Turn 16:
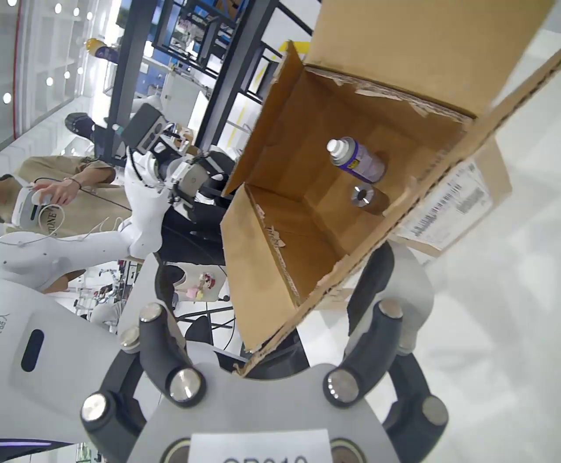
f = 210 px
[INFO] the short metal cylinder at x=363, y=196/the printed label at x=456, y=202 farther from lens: the short metal cylinder
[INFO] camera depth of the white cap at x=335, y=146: 12.1 inches
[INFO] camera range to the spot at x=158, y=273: 3.6 inches
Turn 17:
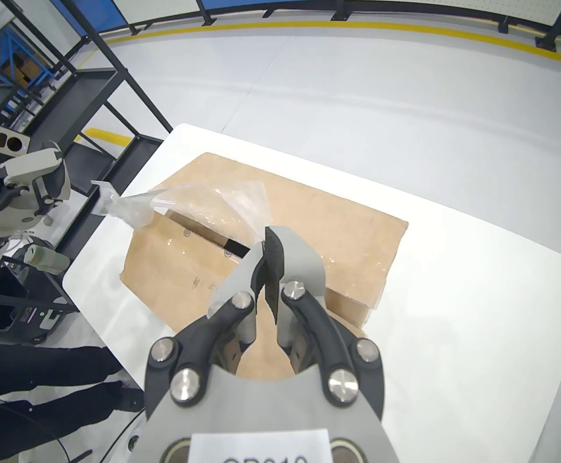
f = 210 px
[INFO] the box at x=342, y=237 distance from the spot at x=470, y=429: 13.3 inches
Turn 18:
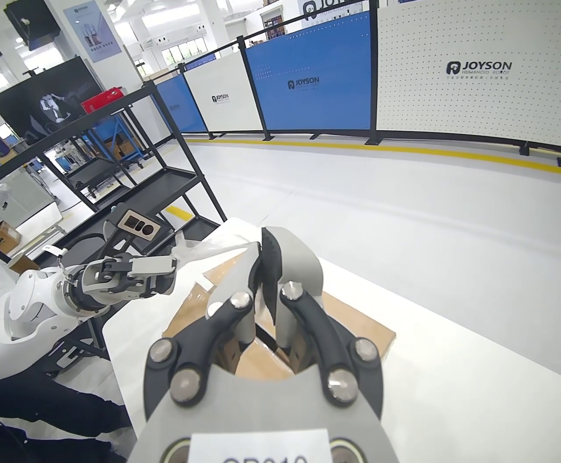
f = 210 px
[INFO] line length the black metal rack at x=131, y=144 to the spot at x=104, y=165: 79.3 inches
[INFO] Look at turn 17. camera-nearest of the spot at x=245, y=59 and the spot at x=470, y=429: the spot at x=470, y=429
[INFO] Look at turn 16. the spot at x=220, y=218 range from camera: 42.3 inches
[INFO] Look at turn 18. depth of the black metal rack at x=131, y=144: 120.2 inches
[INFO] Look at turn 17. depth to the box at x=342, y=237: 9.0 inches
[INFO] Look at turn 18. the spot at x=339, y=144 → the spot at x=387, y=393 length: 90.7 inches
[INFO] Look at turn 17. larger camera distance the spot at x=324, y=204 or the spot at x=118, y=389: the spot at x=118, y=389
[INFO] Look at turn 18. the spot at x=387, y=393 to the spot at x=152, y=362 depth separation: 11.3 inches
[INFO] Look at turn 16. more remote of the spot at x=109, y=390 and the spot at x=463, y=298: the spot at x=463, y=298
